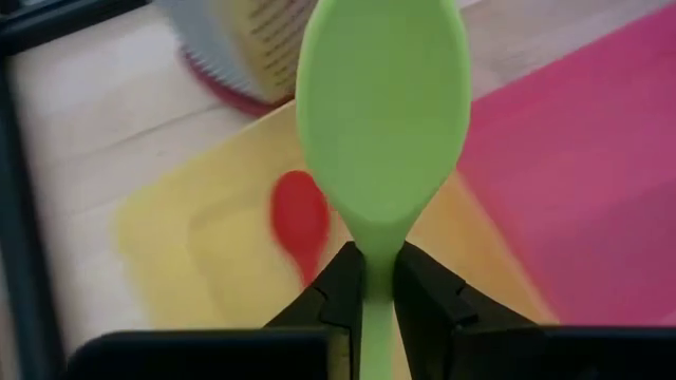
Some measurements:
Prompt: Do you know how wide the red utensil is?
Response: The physical width of the red utensil comes out to 1.7 inches.

Prompt: I need the length of the red utensil.
Response: In the real world, the longest dimension of the red utensil is about 2.9 inches.

Prompt: In the actual world, the red utensil located at (300,219) is how far from the light green spoon located at (382,116)?
Response: The light green spoon lies at a distance from the red utensil of about 6.7 inches.

